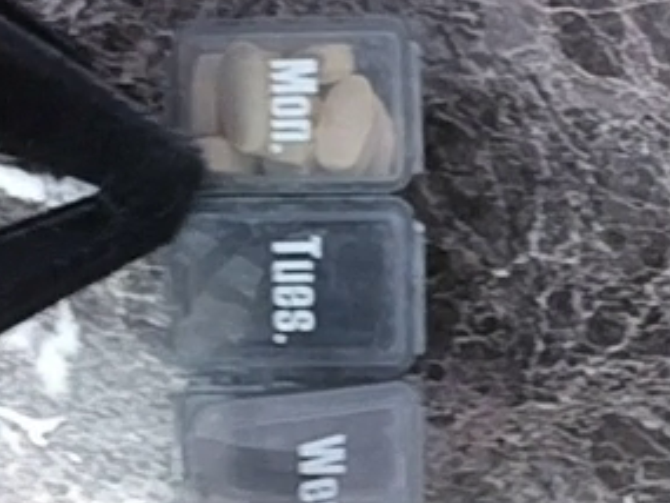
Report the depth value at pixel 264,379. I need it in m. 0.123
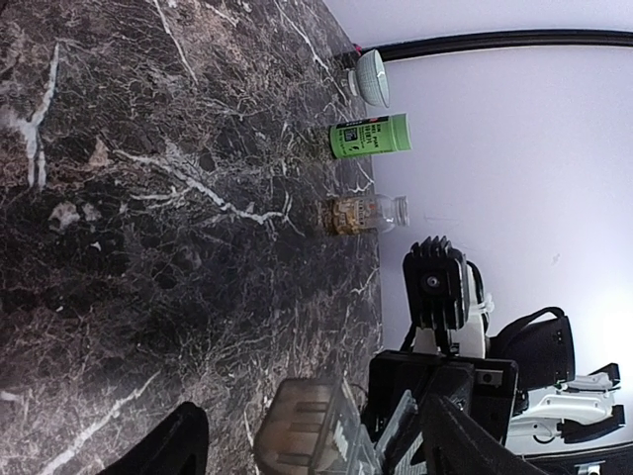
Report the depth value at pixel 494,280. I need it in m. 0.654
